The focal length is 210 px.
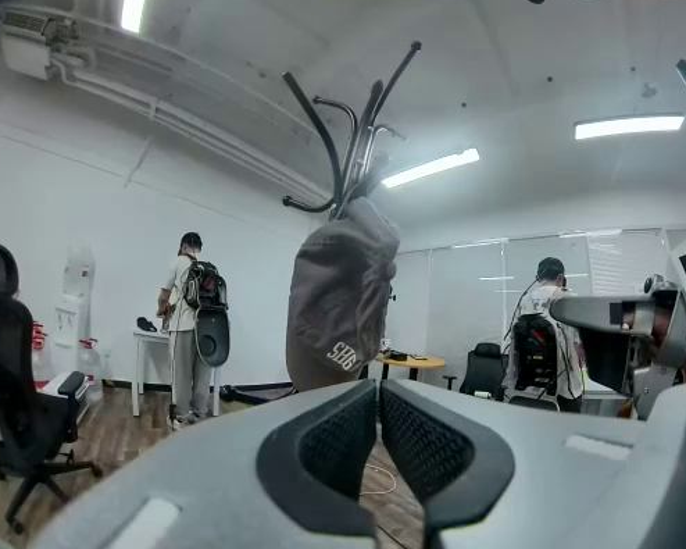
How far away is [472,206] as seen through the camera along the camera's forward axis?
298.0 cm

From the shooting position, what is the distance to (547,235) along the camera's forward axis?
6.581 feet

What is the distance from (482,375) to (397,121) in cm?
356.2

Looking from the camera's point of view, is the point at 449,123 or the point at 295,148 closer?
the point at 449,123

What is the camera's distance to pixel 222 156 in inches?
99.54

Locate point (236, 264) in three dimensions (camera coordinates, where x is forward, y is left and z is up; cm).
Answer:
(267.8, 139.7, 12.9)

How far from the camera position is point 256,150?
2321 millimetres

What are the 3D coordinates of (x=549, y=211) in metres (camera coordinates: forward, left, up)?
(2.044, -2.853, 0.923)

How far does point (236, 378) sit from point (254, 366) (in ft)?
0.962

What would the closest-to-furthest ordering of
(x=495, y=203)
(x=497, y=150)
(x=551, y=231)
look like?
(x=551, y=231) < (x=497, y=150) < (x=495, y=203)

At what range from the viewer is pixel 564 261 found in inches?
70.06

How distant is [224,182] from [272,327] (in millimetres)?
2077

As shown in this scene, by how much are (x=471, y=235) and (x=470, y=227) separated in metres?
0.166

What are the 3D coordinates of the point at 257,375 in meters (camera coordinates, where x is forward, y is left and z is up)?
(2.713, 1.219, -1.392)

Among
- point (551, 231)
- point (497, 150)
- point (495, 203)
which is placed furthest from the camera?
point (495, 203)

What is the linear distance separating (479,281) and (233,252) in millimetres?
3377

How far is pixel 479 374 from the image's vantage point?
194.4cm

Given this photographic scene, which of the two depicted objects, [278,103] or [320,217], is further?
[320,217]

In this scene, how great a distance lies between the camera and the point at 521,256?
222.1 centimetres

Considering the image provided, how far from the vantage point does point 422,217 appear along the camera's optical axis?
3722mm

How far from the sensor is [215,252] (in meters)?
2.510

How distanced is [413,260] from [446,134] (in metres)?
2.139
